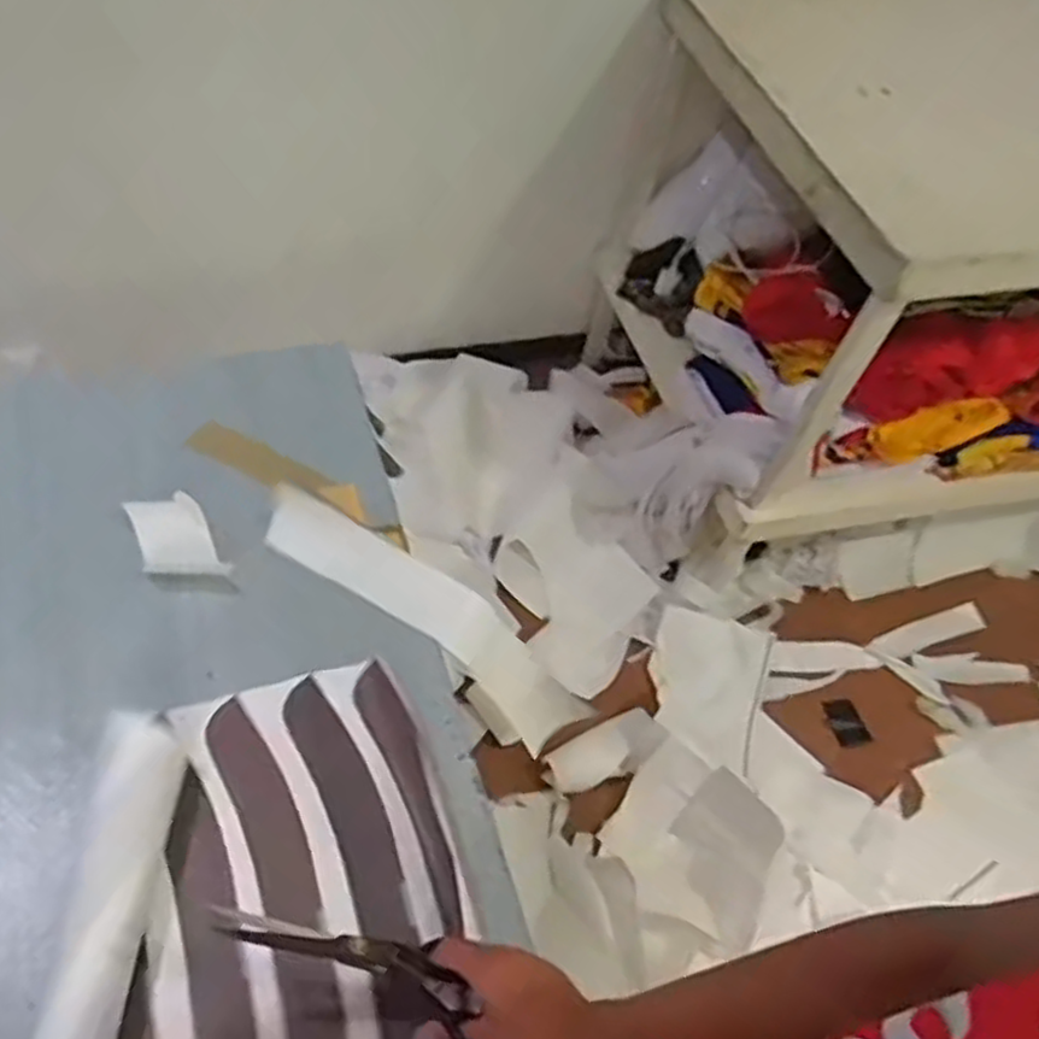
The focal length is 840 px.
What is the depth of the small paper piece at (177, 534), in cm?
87.9
